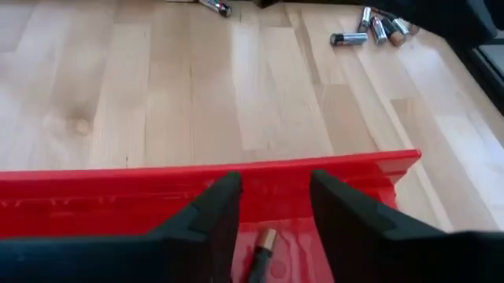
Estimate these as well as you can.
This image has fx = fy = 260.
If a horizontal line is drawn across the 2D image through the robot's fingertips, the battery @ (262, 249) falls below it.
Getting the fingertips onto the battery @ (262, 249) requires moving 2 mm to the left, 94 mm down and 60 mm forward.
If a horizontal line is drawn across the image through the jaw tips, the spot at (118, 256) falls below it.
